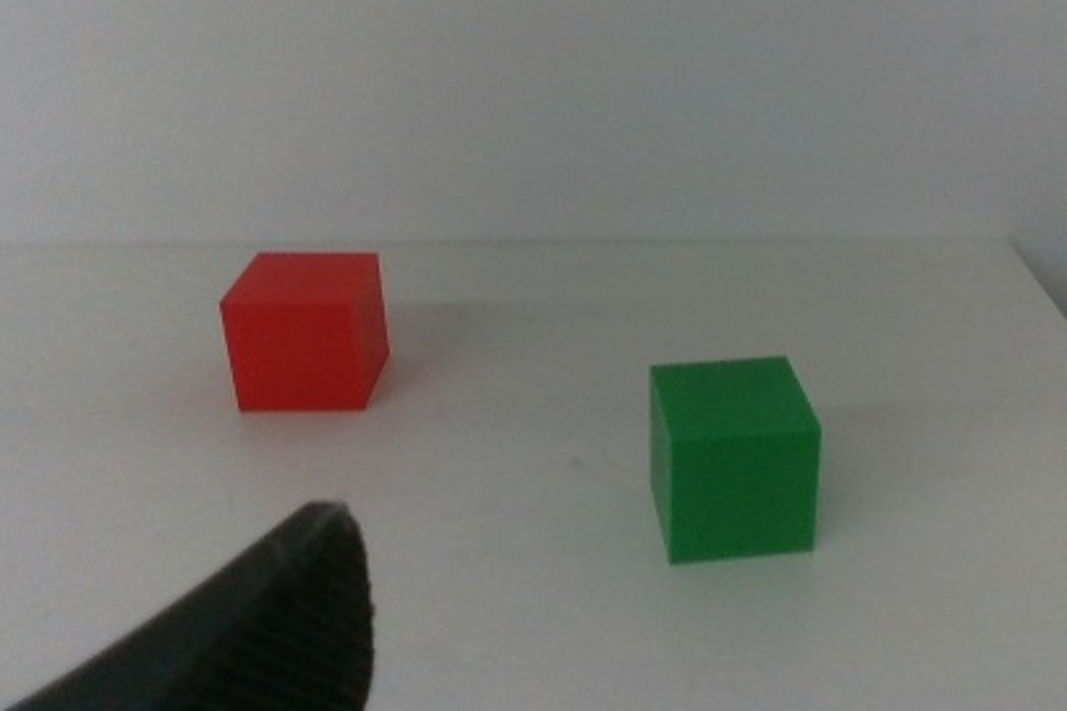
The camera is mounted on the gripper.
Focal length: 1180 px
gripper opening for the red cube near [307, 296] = 66 millimetres
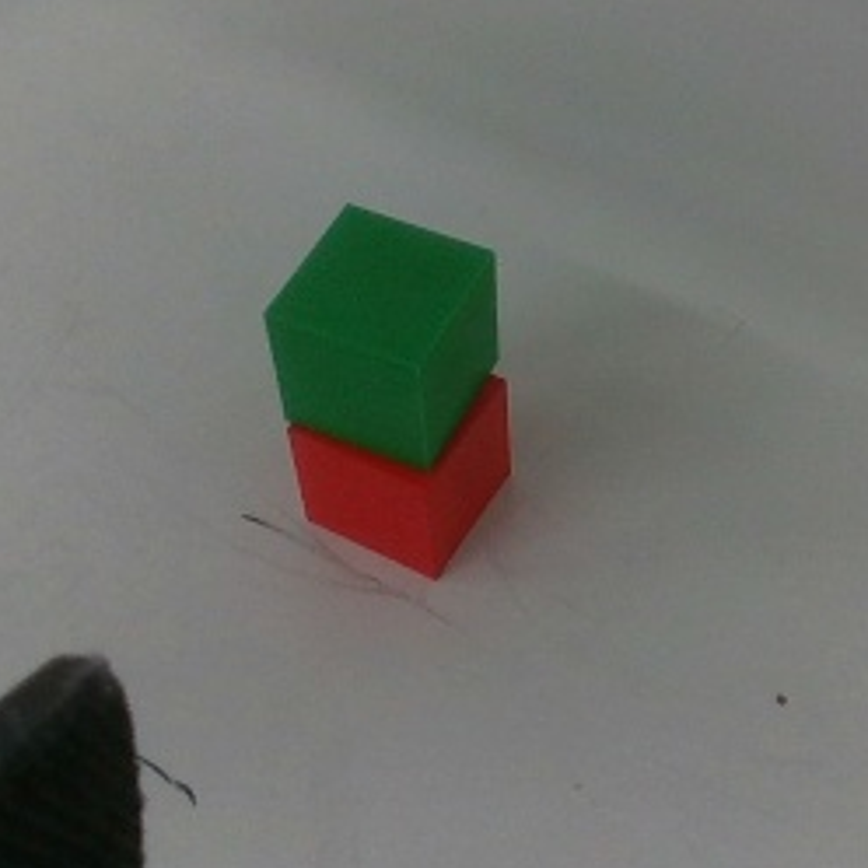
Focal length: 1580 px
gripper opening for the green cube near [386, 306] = 70 millimetres
